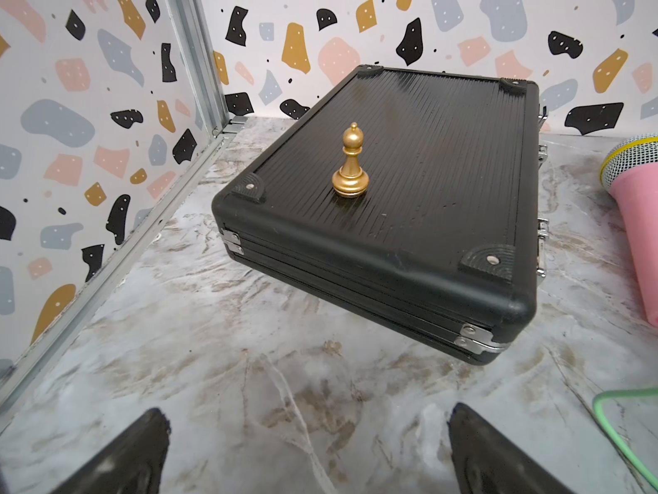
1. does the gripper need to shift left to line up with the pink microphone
No.
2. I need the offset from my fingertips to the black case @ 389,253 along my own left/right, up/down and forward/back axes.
4.6cm right, then 2.0cm up, then 8.0cm forward.
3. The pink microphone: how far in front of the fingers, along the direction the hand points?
17.6cm.
